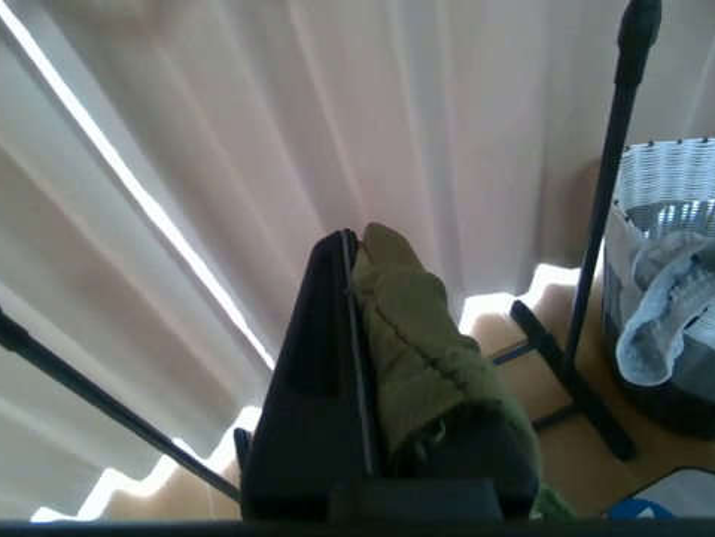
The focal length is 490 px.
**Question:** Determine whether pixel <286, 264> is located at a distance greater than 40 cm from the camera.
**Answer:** yes

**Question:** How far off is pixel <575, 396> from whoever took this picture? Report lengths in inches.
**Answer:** 41.5 in

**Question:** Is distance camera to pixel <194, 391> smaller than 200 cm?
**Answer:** yes

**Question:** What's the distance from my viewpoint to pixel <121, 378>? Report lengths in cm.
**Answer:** 83.3 cm

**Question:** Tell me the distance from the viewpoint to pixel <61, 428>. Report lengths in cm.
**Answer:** 89.1 cm

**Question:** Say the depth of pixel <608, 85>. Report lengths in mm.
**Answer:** 839 mm

